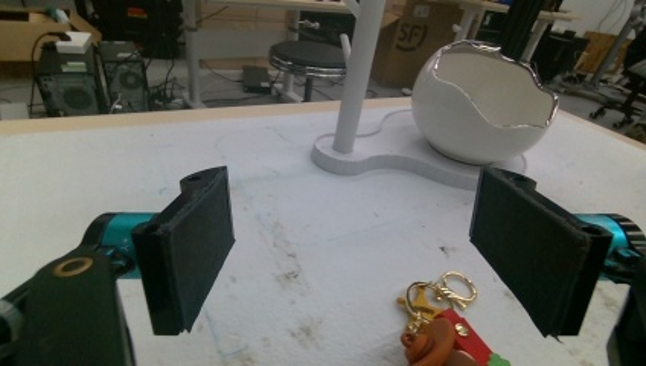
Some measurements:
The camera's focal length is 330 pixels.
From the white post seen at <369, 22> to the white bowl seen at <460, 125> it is 124 mm.
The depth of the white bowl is 302 mm.
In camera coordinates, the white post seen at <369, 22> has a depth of 260 mm.
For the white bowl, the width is 128 mm.
